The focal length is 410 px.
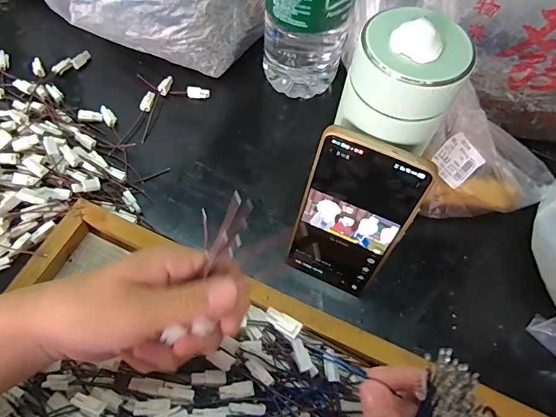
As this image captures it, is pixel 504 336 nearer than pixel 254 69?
Yes

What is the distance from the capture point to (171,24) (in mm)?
457

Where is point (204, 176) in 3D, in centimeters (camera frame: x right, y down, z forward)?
(-8.0, -3.4, 44.3)

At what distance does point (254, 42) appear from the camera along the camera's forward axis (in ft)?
1.740

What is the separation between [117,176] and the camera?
16.85 inches

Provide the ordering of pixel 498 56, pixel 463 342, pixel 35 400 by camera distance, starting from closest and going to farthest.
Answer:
pixel 35 400 → pixel 463 342 → pixel 498 56

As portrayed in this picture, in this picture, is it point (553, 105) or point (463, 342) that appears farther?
point (553, 105)

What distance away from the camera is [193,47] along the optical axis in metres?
0.475

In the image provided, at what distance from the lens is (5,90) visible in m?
0.488

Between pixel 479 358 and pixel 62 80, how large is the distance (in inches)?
21.88

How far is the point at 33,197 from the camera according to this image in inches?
15.87

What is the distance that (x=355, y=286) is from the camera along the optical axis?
0.384m

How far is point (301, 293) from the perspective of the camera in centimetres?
38.5

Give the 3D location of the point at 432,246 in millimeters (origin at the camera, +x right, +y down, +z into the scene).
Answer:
(157, 39, 421)

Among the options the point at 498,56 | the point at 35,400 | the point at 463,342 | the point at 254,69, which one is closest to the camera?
the point at 35,400

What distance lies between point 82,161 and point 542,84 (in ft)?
1.613

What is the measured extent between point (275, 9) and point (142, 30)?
0.165m

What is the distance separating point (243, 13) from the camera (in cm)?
47.5

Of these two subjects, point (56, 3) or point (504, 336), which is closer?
point (504, 336)

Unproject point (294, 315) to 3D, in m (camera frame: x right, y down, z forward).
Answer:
(0.014, 0.093, 0.356)

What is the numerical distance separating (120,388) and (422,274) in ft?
0.947

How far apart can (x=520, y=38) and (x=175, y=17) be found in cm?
35.8

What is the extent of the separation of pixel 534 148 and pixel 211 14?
0.415 meters
